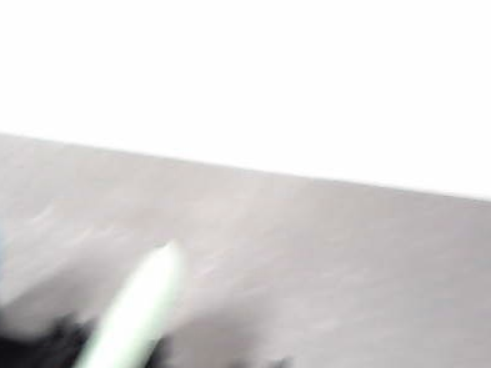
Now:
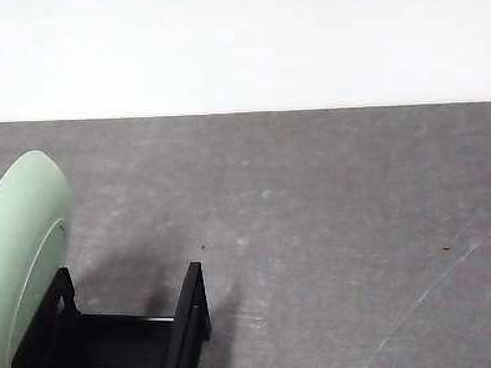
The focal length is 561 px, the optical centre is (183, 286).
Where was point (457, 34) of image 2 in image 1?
out of view
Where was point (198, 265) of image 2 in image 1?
[281, 362]
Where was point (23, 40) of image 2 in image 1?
[145, 83]
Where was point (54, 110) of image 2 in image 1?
[162, 147]
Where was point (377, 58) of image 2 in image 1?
[488, 152]
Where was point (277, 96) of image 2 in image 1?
[380, 170]
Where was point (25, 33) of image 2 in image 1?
[149, 77]
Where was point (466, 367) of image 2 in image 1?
out of view
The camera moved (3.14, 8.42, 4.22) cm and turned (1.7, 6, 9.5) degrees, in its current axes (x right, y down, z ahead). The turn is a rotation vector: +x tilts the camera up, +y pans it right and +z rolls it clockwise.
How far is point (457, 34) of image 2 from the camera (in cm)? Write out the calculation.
In image 1: out of view, so can't triangulate
Estimated depth ≈ 66.6 cm
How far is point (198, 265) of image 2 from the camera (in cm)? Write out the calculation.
In image 1: (281, 362)
Lens distortion: small
Without the rotation = (281, 362) rotated by (-1.7, -6, -9.5) degrees = (234, 366)
Disparity in y = 366 − 265 = 101 px
Pixels from centre = 366 − 286 = 80 px
Depth = (focal length × move down − pixels from centre × move ahead) ÷ disparity = (561 × 8.42 − 80 × 4.22) ÷ 101 = (4723.62 − 337.6) ÷ 101 = 4386.02 ÷ 101 = 43.4 cm
